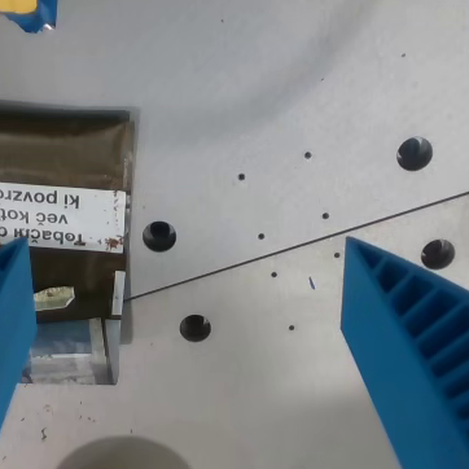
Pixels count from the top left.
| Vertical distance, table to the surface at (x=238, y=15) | 0 millimetres |
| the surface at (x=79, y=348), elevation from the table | 31 millimetres |
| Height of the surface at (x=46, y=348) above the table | 33 millimetres |
